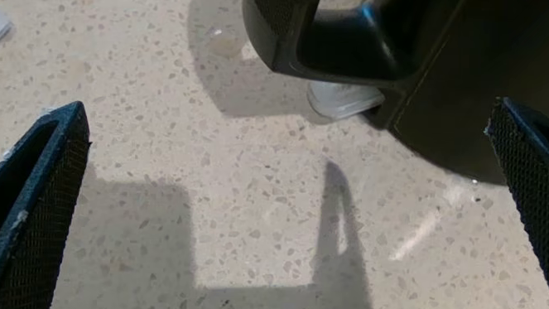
Tell me the distance between the camera and pixel (x=464, y=247). Round it. -> 23 cm
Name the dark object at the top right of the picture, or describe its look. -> A dark, rounded object with a handle-like part
Which sits further from the lens, pixel (x=18, y=242) or pixel (x=453, y=112)? -> Pixel (x=453, y=112)
How much farther from the camera is pixel (x=459, y=175) than pixel (x=498, y=84)? Round it. -> 5 cm
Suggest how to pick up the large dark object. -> Grip it firmly by its handle-like part and keep it upright.
camera to the counter @ (x=177, y=283) distance pls
Round it. -> 21 cm
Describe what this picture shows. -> Two dark, textured gripper fingers reach over a pale speckled surface, where a dark rounded object with a handle-like part sits near a small clear or whitish item and shadows fall across the surface.
